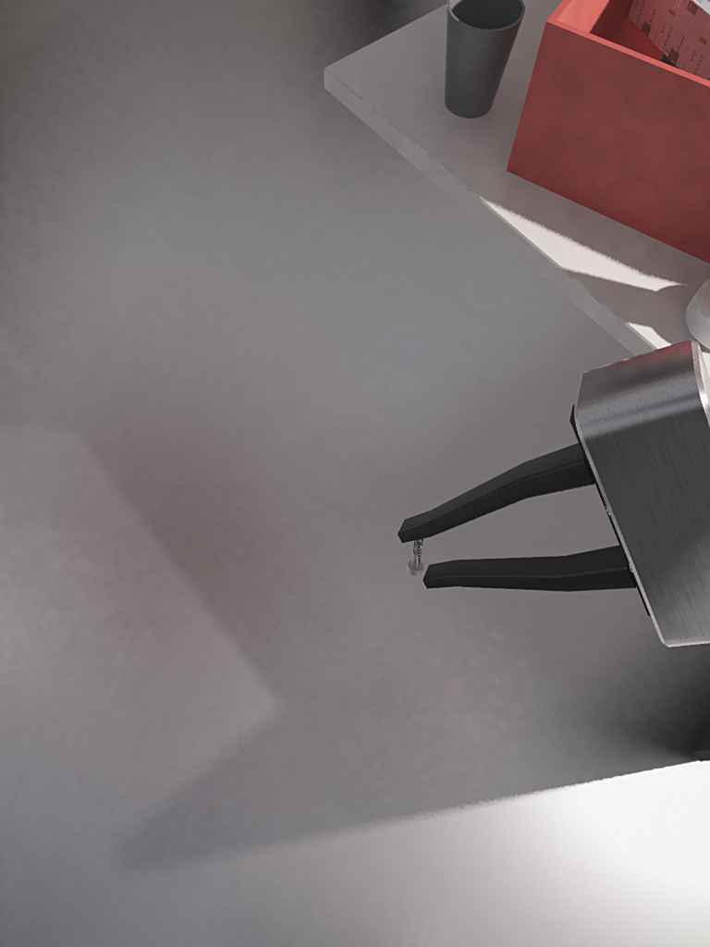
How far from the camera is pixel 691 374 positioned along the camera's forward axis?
0.278m

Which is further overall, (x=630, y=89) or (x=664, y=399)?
(x=630, y=89)

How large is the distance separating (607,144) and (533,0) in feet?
1.218

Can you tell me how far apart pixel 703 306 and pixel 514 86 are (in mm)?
386

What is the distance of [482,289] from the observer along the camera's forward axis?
1.551 metres

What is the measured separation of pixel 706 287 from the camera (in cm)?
68.8

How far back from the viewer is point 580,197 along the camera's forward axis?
770 millimetres

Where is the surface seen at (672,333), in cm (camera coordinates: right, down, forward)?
(32.1, -14.2, 70.7)

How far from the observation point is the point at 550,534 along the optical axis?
1315mm

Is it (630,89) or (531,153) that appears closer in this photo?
(630,89)

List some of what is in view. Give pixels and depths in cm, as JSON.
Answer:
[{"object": "cup", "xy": [478, 52], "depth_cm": 74.7}]

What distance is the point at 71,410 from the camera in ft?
4.612

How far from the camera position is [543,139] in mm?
739

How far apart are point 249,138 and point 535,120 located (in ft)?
3.925

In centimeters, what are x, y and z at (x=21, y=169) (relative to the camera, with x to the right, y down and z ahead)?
(-79.9, -72.8, 167.4)

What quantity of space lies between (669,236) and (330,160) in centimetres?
115.8

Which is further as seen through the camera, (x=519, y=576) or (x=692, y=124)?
(x=692, y=124)

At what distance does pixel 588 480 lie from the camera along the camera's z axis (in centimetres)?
32.7
